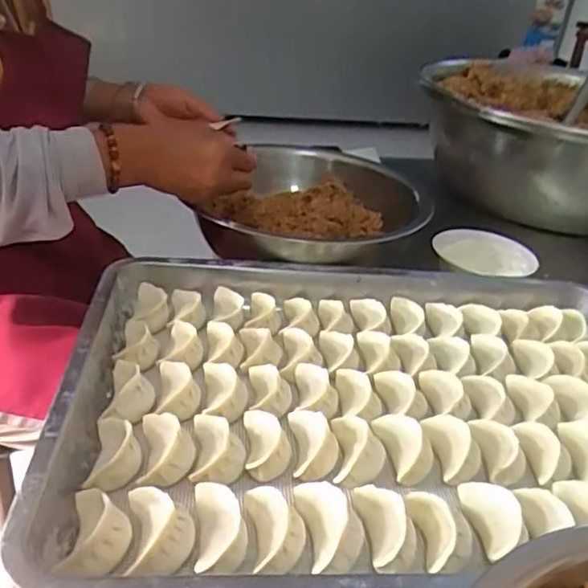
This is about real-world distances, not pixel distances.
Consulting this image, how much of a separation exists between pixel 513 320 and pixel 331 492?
305mm

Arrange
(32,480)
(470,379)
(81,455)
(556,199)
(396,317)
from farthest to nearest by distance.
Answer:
(556,199) → (396,317) → (470,379) → (81,455) → (32,480)

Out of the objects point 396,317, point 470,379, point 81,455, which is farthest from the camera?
point 396,317

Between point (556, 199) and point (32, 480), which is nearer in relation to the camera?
point (32, 480)

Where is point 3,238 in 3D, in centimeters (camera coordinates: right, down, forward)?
(-25.1, -4.8, 52.3)

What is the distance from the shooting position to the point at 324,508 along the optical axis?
14.63 inches

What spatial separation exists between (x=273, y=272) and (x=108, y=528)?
1.004 feet

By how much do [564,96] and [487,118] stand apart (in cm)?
39.9

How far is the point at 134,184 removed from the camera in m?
0.573

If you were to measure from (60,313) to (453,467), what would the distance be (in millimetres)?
386

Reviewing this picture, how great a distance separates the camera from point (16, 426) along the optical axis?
1.790 ft

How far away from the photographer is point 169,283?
22.96 inches

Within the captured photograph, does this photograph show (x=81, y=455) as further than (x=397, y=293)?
No

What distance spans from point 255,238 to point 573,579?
1.251 ft

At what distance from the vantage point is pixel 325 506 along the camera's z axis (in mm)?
372

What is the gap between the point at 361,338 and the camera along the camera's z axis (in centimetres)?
54.3

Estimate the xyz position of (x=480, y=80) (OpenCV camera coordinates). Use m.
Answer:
(0.317, -0.362, 1.027)

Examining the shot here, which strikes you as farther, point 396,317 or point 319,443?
point 396,317

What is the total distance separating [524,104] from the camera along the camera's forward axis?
3.476ft

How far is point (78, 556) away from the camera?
0.325 metres

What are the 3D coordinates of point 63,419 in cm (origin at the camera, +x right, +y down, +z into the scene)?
(-14.6, 8.0, 38.3)

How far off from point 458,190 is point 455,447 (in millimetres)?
580

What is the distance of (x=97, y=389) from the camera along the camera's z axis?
45.3cm
